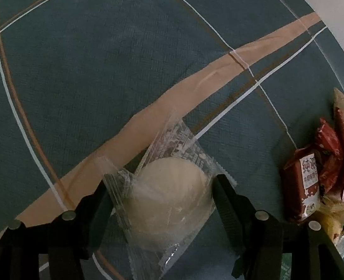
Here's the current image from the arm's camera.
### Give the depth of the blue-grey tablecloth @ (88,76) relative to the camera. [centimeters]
14.6cm

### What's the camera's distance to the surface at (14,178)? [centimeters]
11.7cm

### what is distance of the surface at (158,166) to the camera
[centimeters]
11.4cm

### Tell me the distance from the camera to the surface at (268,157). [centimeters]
17.3cm

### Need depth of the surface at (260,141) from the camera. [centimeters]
17.4cm

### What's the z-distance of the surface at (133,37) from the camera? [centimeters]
16.2cm

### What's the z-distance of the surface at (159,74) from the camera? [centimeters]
16.1cm

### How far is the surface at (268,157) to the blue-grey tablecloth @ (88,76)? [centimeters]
18.3cm

